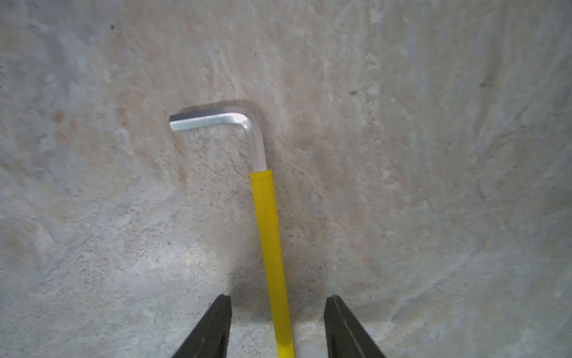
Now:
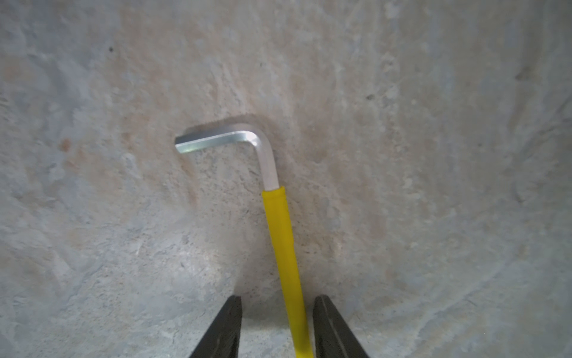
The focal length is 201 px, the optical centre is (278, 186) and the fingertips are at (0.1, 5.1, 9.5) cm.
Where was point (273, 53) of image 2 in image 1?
[267, 45]
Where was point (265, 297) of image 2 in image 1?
[248, 279]
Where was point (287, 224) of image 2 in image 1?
[273, 206]
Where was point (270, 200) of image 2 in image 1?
[258, 181]
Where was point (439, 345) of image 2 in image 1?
[410, 331]
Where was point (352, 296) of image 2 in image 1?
[332, 281]
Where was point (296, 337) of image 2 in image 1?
[277, 322]
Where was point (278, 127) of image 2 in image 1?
[269, 114]
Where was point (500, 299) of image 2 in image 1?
[465, 288]
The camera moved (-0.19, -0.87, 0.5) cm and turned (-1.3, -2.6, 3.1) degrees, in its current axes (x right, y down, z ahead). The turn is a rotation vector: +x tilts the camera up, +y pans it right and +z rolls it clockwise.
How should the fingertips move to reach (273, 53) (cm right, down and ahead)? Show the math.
In image 1: (267, 45)
Lens distortion: small
Corrected for the turn = (267, 45) rotated by (1.3, 2.6, -3.1) degrees = (268, 39)
Shift in y = 39 - 53 = -14 px
Pixels from centre = 39 - 186 = -147 px
Depth = (focal length * move down - pixels from centre * move ahead) / shift = (201 * (-0.87) - (-147) * 0.5) / (-14) = (-174.87 - (-73.5)) / (-14) = -101.37 / (-14) = 7.2 cm
Right of the camera ≈ -0.2 cm
Down from the camera ≈ -4.4 cm
Offset = (right, down, depth) - fingertips = (-0.2, -4.4, 7.2) - (0.1, 5.1, 9.5) = (-0.3, -9.5, -2.3) cm
Would the fingertips close on that exact spot? no
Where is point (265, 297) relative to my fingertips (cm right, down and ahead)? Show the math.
In image 1: (248, 279)
Lens distortion: small
Corrected for the turn = (248, 279) rotated by (1.3, 2.6, -3.1) degrees = (262, 274)
Shift in y = 274 - 297 = -23 px
Pixels from centre = 274 - 186 = 88 px
Depth = (focal length * move down - pixels from centre * move ahead) / shift = (201 * (-0.87) - 88 * 0.5) / (-23) = (-174.87 - 44) / (-23) = -218.87 / (-23) = 9.5 cm
Right of the camera ≈ -0.6 cm
Down from the camera ≈ 4.9 cm
Offset = (right, down, depth) - fingertips = (-0.6, 4.9, 9.5) - (0.1, 5.1, 9.5) = (-0.7, -0.2, 0.0) cm
Would the fingertips close on that exact spot? yes
